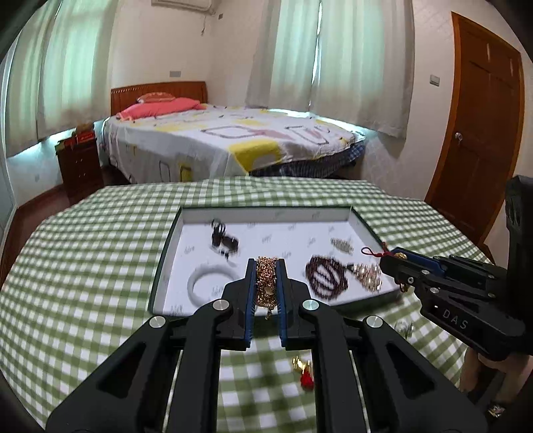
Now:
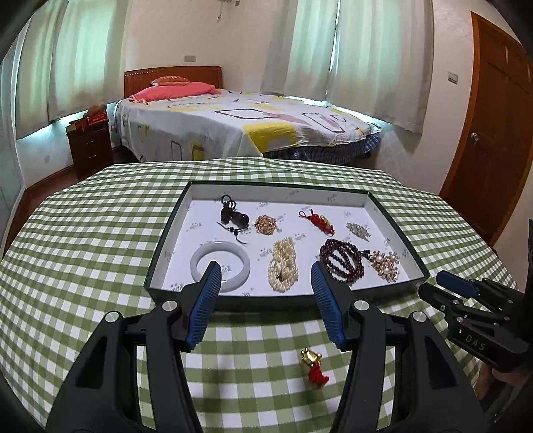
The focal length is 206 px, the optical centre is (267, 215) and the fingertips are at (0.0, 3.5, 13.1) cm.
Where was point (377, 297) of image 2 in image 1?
[361, 307]
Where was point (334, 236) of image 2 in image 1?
[319, 253]
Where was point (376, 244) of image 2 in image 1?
[359, 257]
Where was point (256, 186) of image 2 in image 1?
[243, 209]
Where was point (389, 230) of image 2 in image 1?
[372, 242]
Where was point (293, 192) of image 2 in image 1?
[279, 212]
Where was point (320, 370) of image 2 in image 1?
[310, 375]
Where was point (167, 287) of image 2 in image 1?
[167, 309]
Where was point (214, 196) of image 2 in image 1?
[204, 220]
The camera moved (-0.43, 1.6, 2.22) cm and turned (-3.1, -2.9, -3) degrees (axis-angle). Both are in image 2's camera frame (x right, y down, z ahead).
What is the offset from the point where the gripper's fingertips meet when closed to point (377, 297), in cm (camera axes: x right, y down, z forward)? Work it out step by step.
In image 1: (361, 307)
Lens distortion: too large to triangulate
Depth by eye ≈ 19.9 cm
Right of the camera ≈ 12.7 cm
Down from the camera ≈ 9.5 cm
Offset = (right, down, depth) − fingertips = (12.7, 9.5, 19.9) − (0.0, 3.5, 13.1) = (12.7, 6.0, 6.8) cm
Is that point where the fingertips would close? no
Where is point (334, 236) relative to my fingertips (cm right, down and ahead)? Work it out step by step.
In image 1: (319, 253)
Lens distortion: small
With the camera's turn undone = (319, 253) rotated by (3.1, 2.9, 3) degrees = (328, 245)
Shift in y = 245 − 236 = 9 px, too small to triangulate
Depth by eye ≈ 29.8 cm
Right of the camera ≈ 10.2 cm
Down from the camera ≈ 3.3 cm
Offset = (right, down, depth) − fingertips = (10.2, 3.3, 29.8) − (0.0, 3.5, 13.1) = (10.2, -0.2, 16.7) cm
Is that point where the fingertips would close? no
